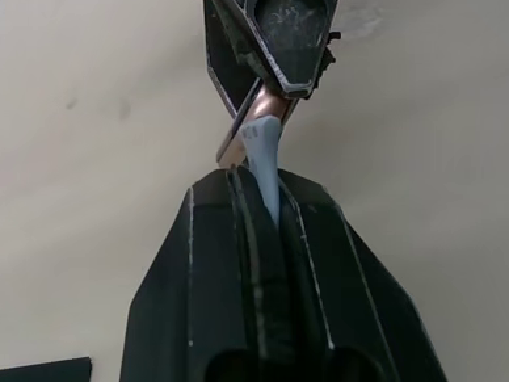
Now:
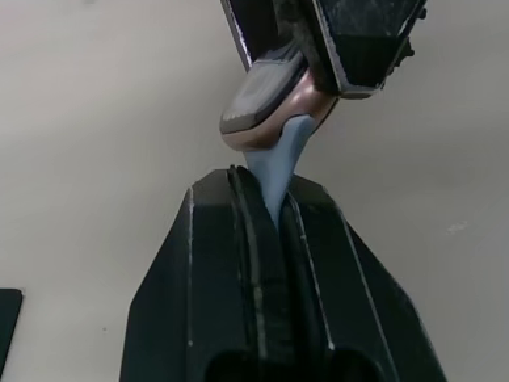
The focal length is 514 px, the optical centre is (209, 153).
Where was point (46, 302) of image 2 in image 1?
[111, 365]
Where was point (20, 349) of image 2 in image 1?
out of view
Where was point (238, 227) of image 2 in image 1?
on the gripper
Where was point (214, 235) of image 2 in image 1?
on the gripper
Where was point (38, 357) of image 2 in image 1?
out of view
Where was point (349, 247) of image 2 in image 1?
on the gripper
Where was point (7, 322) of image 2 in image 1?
out of view
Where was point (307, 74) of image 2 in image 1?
moved
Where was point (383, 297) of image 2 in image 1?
on the gripper
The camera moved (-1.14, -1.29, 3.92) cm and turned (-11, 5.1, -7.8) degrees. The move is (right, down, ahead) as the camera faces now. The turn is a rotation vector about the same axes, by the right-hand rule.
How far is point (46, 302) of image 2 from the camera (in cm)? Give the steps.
Same point in image 1: (111, 365)
Lens distortion: small
Corrected for the turn = (111, 365) rotated by (11, -5.1, 7.8) degrees = (49, 243)
Parallax in y = 243 - 302 = -59 px
Pixels from centre = 243 - 153 = 90 px
Depth = (focal length · move down - pixels from centre · move ahead) / parallax = (514 · (-1.29) - 90 · 3.92) / (-59) = (-663.06 - 352.8) / (-59) = -1015.86 / (-59) = 17.2 cm
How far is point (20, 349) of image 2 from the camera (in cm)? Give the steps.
Same point in image 1: out of view, so can't triangulate
Depth by eye ≈ 16.9 cm
